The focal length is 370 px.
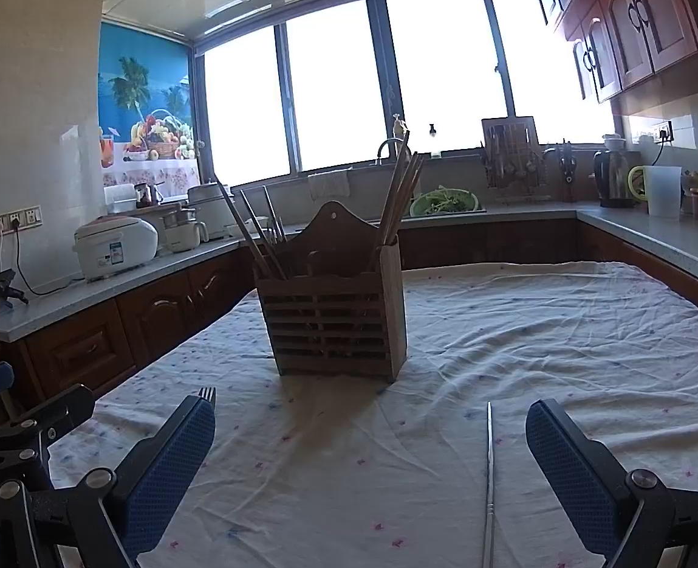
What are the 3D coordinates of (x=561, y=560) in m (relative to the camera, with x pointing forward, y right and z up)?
(0.137, 0.113, -0.150)

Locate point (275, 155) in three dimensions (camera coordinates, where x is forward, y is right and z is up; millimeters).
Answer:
(2293, -480, 824)

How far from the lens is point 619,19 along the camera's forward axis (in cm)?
82.2

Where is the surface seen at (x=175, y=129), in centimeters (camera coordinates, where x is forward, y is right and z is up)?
(213.1, -115.0, 101.6)

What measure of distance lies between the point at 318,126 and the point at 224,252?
42.91 inches

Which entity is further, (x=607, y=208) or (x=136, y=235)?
(x=136, y=235)

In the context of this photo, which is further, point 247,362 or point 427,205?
point 427,205

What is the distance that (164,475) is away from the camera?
0.243ft

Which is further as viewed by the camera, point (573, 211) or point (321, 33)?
point (321, 33)

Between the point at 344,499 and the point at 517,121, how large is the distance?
6.024 ft

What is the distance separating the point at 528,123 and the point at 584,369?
1.646 m

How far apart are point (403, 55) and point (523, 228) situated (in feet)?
4.401

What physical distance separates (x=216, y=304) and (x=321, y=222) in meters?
1.204

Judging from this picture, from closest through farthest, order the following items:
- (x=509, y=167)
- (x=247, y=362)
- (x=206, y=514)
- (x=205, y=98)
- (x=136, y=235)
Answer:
1. (x=206, y=514)
2. (x=247, y=362)
3. (x=136, y=235)
4. (x=509, y=167)
5. (x=205, y=98)

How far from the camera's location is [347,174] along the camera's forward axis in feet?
6.481

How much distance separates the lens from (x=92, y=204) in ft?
4.714

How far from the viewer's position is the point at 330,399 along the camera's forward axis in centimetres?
35.7

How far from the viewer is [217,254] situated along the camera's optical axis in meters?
1.496

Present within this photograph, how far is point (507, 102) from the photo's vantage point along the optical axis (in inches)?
69.31

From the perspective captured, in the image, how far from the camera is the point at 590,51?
1174 millimetres

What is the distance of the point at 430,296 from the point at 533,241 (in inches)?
33.61

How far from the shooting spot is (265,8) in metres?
1.972

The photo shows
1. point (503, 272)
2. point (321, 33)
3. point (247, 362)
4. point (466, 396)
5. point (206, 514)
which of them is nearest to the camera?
point (206, 514)
